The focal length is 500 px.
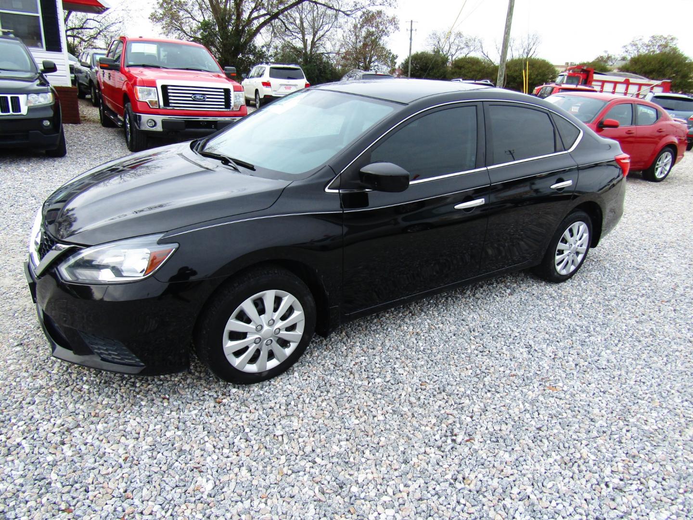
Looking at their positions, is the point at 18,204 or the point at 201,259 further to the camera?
the point at 18,204

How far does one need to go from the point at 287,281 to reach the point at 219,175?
83cm

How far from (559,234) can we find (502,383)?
5.89 feet

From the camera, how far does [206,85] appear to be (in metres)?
8.37

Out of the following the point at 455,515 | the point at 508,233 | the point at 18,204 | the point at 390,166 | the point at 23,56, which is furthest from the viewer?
the point at 23,56

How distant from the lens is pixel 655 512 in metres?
2.23

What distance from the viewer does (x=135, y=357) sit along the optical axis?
249 centimetres

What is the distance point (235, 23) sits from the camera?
2708cm

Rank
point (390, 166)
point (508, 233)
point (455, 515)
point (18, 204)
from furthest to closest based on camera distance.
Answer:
point (18, 204)
point (508, 233)
point (390, 166)
point (455, 515)

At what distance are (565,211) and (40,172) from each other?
709cm

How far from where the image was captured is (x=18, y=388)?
106 inches

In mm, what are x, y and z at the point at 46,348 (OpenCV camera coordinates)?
(-1840, 542, 3047)

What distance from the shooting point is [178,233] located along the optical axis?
246cm

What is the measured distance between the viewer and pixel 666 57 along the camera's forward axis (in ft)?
130

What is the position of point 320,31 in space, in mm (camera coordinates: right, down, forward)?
(-2029, -17698, 38375)

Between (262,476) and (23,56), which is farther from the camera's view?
(23,56)

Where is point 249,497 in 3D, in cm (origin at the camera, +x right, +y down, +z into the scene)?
(-42, 104, 217)

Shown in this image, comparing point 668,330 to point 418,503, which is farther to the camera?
point 668,330

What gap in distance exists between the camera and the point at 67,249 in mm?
2500

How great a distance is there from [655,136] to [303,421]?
10060 mm

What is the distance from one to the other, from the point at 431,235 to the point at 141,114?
6474 mm

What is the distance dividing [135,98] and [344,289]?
21.8 feet

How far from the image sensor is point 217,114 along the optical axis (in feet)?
28.1
